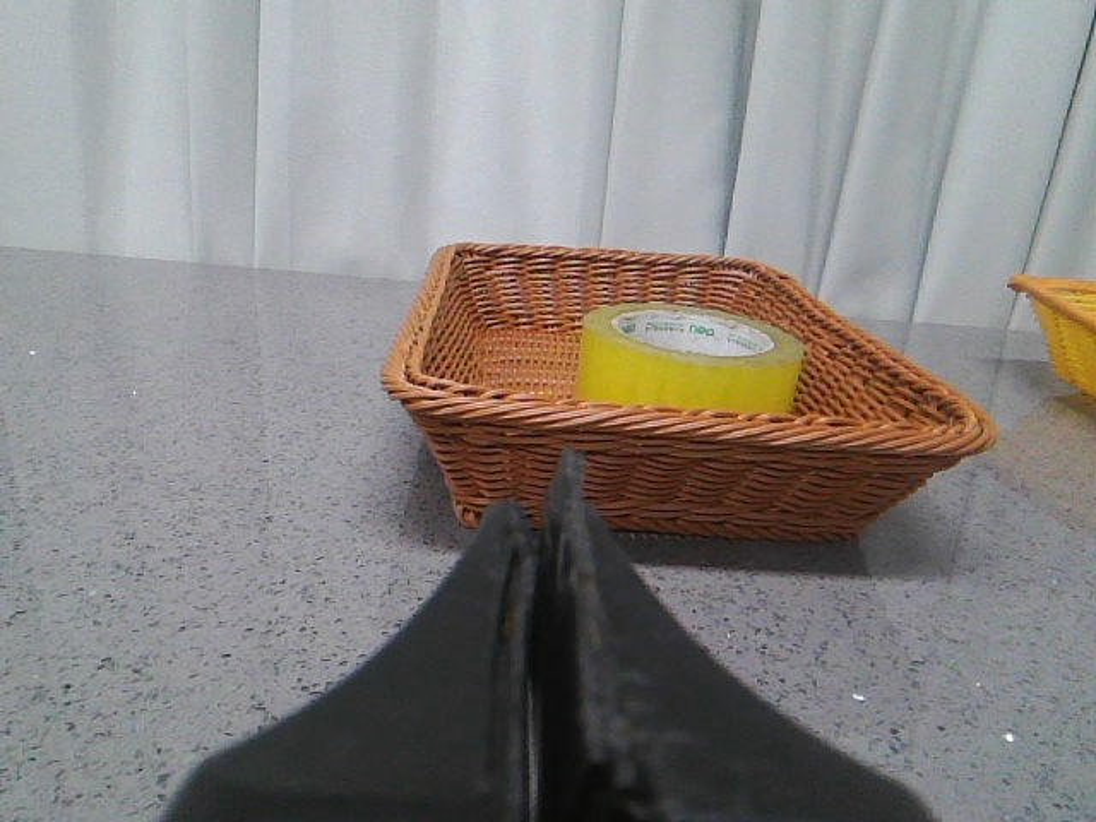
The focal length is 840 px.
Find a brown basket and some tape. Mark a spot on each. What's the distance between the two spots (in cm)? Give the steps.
Brown basket: at (516, 403), depth ≈ 29.8 cm
Tape: at (690, 357), depth ≈ 38.4 cm
Difference in the image plane ≈ 7.9 cm
Depth difference = 38.4 - 29.8 = 8.6 cm
Distance = √(difference in the image plane² + depth difference²) = √(7.9² + 8.6²) = 11.7 cm
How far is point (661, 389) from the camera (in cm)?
38.0
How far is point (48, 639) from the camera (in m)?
0.262
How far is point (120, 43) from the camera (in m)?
0.710
